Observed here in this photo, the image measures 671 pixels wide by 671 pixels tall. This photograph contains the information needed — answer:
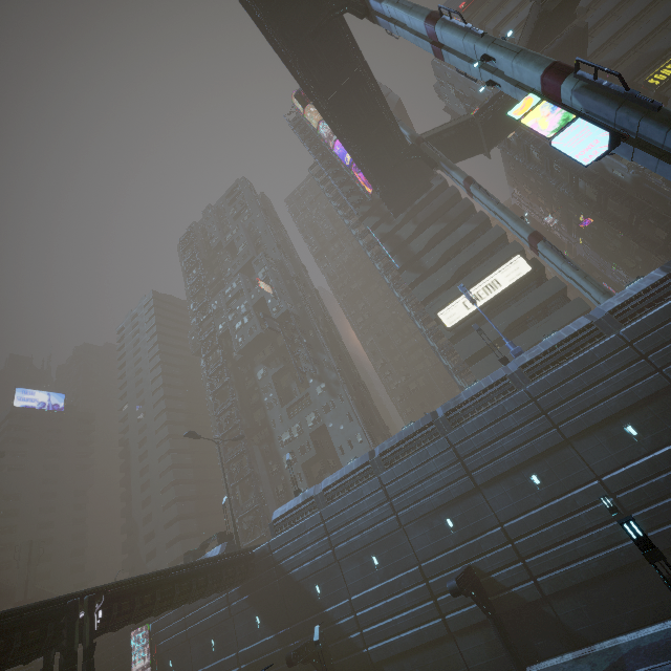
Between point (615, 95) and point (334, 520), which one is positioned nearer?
point (615, 95)

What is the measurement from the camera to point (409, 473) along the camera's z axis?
24172 mm

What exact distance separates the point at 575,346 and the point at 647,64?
3300 centimetres

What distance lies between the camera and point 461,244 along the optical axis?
41062 mm

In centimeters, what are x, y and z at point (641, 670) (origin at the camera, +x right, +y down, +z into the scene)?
(1213, 1329, 1331)

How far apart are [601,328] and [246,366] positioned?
49.6m

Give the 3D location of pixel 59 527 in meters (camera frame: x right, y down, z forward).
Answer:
(-56.46, 39.32, 68.56)

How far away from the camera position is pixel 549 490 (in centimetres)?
1953

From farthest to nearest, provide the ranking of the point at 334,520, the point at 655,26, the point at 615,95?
1. the point at 655,26
2. the point at 334,520
3. the point at 615,95

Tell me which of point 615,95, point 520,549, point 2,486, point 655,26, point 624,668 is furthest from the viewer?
point 2,486

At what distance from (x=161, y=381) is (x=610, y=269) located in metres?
81.7

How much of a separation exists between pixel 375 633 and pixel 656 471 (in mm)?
19376

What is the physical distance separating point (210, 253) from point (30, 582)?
6414 cm

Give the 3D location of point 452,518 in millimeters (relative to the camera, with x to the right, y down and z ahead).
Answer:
(7606, 11903, 21828)

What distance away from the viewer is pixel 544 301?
109ft

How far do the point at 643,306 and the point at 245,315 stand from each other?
51019 mm

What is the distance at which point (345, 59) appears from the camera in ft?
96.8

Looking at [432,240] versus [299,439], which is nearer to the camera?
[432,240]

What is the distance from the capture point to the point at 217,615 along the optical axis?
96.1ft

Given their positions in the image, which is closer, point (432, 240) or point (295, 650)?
point (295, 650)

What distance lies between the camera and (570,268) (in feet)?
81.0

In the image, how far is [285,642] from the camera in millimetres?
25250

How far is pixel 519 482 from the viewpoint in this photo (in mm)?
20438
